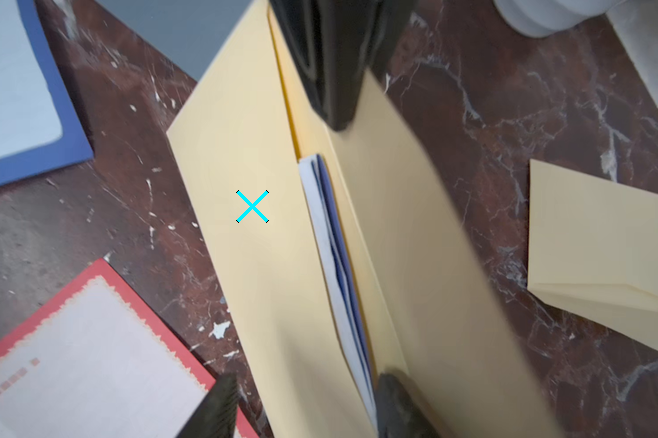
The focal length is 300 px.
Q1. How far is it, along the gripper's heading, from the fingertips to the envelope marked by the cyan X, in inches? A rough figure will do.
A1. 2

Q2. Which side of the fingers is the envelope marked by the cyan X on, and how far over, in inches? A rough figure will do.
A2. left 1

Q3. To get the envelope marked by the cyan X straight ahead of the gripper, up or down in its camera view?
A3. up

